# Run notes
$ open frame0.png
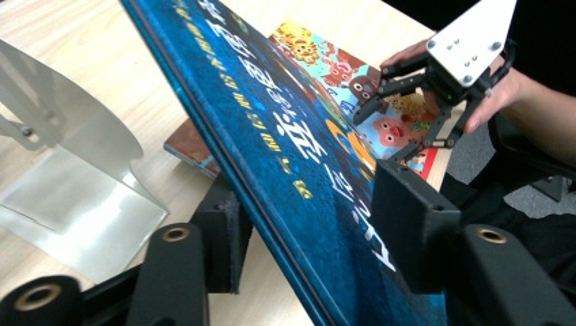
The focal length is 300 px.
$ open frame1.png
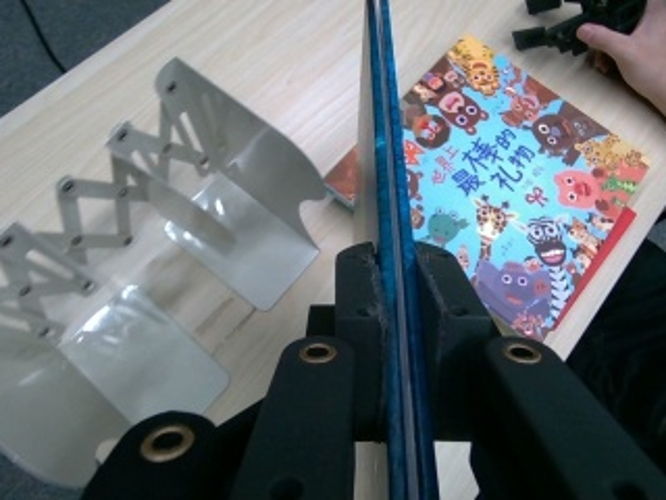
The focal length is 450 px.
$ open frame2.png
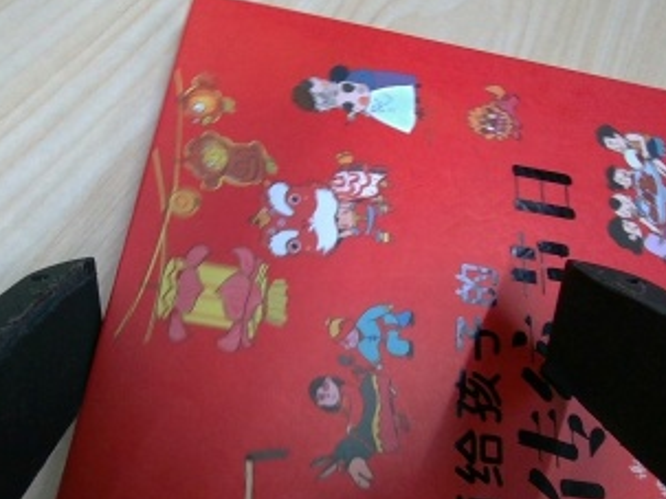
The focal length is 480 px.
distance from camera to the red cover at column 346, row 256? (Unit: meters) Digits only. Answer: 0.095
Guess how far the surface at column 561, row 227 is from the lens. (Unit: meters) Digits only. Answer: 0.108
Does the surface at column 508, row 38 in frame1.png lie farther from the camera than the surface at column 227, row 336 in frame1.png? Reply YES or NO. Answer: YES
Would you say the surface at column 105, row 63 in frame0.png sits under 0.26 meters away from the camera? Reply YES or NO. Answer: NO
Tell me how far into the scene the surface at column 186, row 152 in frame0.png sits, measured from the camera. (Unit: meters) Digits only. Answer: 0.294
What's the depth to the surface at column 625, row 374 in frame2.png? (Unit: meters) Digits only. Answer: 0.078
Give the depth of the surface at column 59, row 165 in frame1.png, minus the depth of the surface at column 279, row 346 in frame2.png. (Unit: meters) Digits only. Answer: 0.385
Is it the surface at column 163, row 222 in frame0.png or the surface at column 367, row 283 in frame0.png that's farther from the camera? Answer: surface at column 163, row 222 in frame0.png
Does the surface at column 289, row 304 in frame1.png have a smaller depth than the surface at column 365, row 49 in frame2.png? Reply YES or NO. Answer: NO
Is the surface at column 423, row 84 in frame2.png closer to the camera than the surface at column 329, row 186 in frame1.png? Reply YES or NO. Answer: YES
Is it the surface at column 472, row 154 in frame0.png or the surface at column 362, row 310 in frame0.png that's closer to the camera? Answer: surface at column 362, row 310 in frame0.png
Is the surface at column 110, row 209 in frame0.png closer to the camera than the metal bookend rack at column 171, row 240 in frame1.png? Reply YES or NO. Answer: YES
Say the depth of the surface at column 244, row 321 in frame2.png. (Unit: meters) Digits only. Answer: 0.086
